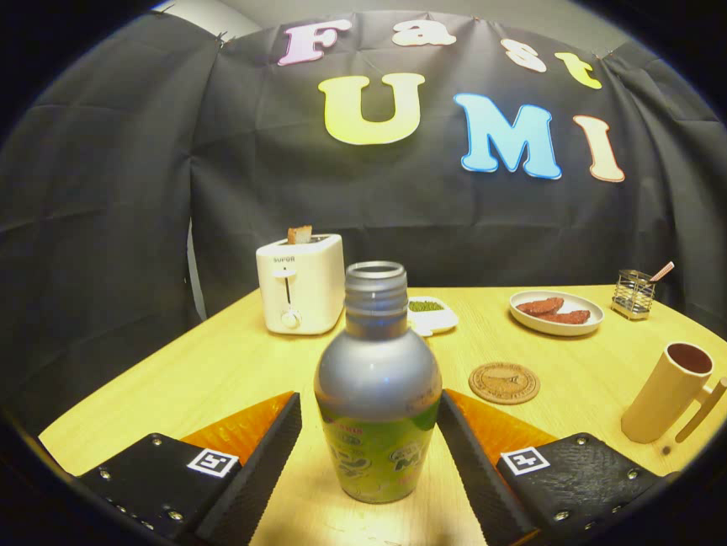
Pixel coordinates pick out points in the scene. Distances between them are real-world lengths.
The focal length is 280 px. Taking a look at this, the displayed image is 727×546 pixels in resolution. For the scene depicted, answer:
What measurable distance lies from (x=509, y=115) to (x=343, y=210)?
631mm

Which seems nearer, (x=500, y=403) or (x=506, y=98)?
(x=500, y=403)

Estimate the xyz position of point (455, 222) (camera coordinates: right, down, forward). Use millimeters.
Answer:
(249, -162, 712)

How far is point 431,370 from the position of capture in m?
0.11

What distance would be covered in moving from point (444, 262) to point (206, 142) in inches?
34.19

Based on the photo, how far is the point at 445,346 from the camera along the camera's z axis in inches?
14.55

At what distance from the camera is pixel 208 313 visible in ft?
2.79

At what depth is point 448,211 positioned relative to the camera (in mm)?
707

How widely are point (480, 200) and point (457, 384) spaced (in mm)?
603

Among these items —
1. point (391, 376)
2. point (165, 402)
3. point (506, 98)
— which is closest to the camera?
point (391, 376)

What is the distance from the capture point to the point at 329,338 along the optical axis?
412 millimetres

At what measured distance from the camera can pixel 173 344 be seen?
0.37 metres

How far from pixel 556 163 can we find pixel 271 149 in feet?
2.87

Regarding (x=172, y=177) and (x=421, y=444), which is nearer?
(x=421, y=444)

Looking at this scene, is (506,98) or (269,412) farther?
(506,98)

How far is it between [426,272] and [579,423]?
60.0cm

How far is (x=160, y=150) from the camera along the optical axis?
1.914 feet

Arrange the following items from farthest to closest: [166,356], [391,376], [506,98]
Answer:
1. [506,98]
2. [166,356]
3. [391,376]

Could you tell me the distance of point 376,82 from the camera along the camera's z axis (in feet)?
2.10

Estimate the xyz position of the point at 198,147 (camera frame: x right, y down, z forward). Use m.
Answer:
(-0.544, -0.482, 0.704)

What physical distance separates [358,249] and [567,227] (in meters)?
0.67

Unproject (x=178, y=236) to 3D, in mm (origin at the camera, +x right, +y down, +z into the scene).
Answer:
(-570, -138, 710)

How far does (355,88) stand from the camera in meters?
0.65
